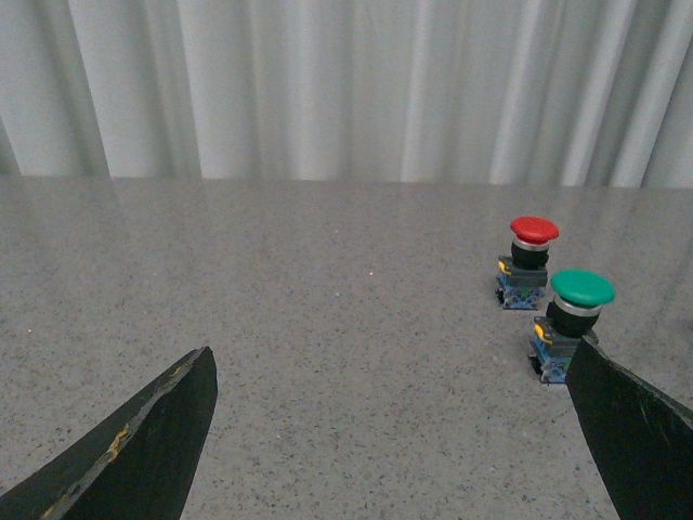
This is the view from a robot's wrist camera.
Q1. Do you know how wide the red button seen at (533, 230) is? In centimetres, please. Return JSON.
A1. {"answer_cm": 3.6}

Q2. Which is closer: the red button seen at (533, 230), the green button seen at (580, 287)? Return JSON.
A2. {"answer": "green button"}

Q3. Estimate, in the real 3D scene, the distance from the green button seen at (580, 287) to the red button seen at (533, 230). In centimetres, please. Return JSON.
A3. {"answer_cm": 8.4}

